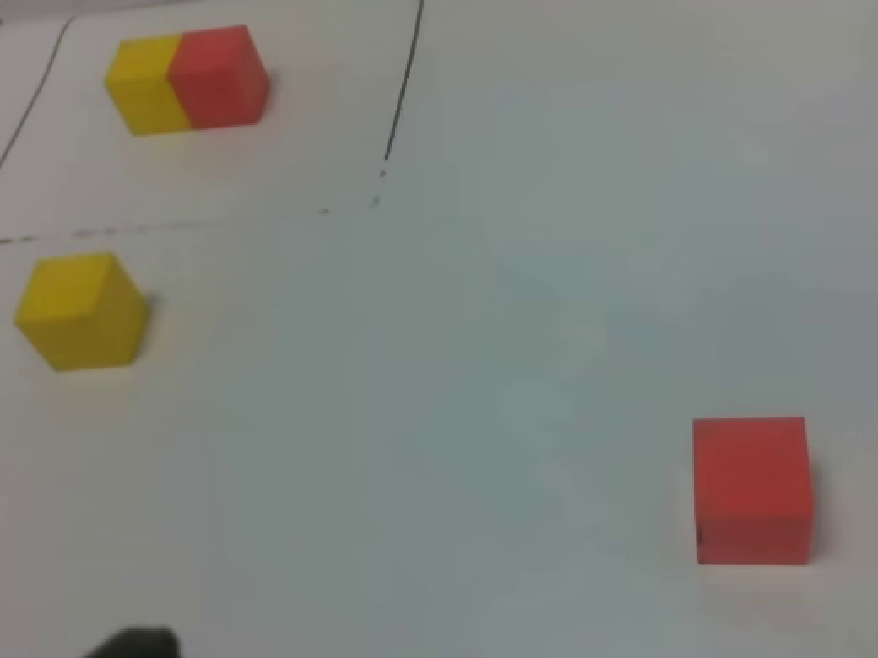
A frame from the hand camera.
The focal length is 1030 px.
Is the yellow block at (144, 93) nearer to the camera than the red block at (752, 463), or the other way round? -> The red block
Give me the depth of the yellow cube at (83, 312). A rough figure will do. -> 46 centimetres
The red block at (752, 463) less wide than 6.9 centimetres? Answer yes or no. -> Yes
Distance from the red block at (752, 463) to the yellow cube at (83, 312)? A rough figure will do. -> 30 centimetres
